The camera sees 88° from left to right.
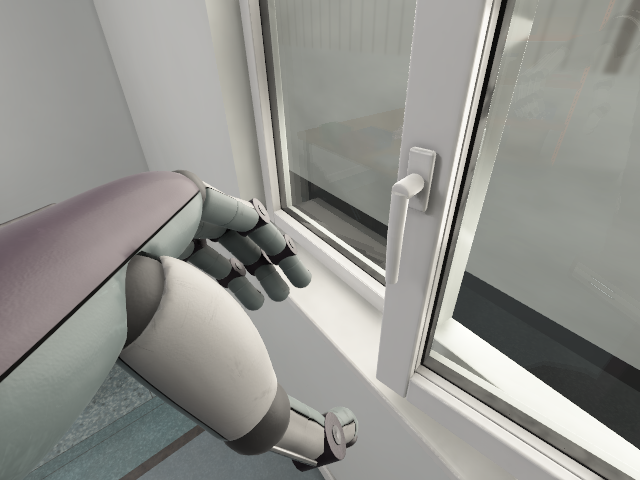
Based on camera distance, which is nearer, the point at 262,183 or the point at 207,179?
the point at 262,183

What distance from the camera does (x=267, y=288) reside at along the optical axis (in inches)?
8.12

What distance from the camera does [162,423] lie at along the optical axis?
1.620m

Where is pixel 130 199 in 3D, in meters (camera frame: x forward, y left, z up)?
(0.088, 0.050, 0.011)

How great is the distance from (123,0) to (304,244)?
1374 millimetres

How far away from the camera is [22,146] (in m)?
2.170

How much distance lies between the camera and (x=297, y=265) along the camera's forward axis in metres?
0.200

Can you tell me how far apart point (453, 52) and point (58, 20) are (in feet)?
8.774

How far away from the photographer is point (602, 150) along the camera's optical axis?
168.7 cm

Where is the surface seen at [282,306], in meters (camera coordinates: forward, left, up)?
(1.112, 0.125, -0.221)

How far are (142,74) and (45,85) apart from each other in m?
0.992

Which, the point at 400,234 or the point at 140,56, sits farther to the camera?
the point at 140,56

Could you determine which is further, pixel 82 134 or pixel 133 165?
pixel 133 165

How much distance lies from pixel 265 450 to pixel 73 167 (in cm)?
292.4

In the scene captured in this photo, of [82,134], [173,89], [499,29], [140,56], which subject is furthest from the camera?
[82,134]

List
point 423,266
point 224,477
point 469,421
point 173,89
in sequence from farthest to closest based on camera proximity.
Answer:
point 224,477
point 173,89
point 469,421
point 423,266

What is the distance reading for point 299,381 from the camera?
1.260 metres

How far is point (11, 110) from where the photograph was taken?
2.066 metres

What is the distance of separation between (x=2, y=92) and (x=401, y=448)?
9.153ft

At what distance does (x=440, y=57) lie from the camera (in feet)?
0.989

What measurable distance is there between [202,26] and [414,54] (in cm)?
75.7

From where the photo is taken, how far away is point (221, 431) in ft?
0.298

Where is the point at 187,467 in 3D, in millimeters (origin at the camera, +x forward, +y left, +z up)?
(1458, 578, -992)
